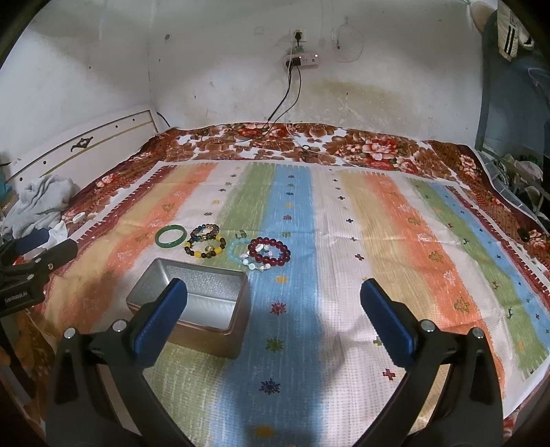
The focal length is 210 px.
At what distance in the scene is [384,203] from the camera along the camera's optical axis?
544 millimetres

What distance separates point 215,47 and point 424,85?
1.23 meters

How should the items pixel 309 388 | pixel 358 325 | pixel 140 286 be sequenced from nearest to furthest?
pixel 309 388, pixel 140 286, pixel 358 325

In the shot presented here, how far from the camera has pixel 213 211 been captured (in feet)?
1.67

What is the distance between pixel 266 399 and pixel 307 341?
0.09 m

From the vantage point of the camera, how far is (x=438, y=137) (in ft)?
2.96

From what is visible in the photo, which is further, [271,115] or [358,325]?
[271,115]

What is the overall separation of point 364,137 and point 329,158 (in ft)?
0.87

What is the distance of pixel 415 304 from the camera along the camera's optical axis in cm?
26.6

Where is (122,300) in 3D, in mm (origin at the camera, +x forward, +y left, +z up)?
(268, 255, -130)

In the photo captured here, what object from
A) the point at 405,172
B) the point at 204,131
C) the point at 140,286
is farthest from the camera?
the point at 204,131

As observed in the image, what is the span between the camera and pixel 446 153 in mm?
815

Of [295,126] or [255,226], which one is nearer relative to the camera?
[255,226]

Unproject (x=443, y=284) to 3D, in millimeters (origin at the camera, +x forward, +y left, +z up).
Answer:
(292, -320, -116)

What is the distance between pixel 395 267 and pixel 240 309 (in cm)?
29.2

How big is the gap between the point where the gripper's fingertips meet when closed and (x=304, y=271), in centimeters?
23.0

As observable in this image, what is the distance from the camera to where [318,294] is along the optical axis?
1.003ft

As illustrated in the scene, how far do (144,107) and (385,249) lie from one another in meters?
1.50

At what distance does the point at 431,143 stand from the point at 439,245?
823 mm

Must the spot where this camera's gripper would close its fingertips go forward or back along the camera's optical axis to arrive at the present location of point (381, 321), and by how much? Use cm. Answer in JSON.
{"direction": "back", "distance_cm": 4.8}

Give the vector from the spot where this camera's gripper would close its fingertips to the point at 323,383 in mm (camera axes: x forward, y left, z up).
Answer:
(56, -55, -148)

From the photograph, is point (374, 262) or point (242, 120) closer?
point (374, 262)

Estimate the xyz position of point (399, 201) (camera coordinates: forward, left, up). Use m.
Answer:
(0.560, -0.378, 0.065)

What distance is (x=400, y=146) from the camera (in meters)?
0.85

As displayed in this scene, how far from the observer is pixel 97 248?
369 millimetres

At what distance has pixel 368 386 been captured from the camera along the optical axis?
0.17 meters

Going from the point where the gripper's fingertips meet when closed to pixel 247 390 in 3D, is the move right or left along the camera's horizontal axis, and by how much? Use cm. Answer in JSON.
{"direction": "left", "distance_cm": 3.2}
